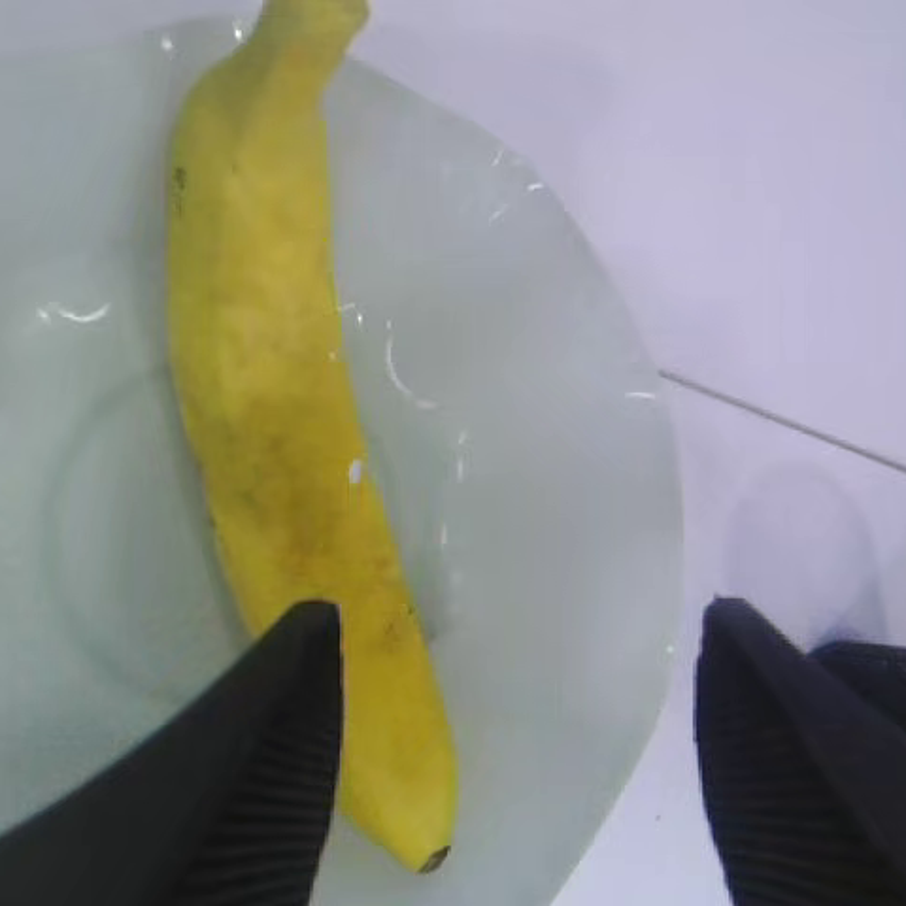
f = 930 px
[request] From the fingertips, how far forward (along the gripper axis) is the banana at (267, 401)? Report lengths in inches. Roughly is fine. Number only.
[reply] 3
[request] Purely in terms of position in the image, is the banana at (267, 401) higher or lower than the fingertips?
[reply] higher
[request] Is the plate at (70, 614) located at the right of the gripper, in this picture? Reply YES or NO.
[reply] NO
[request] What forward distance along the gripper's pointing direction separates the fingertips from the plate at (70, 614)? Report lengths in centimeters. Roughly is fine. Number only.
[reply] 8
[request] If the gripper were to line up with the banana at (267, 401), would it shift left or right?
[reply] left
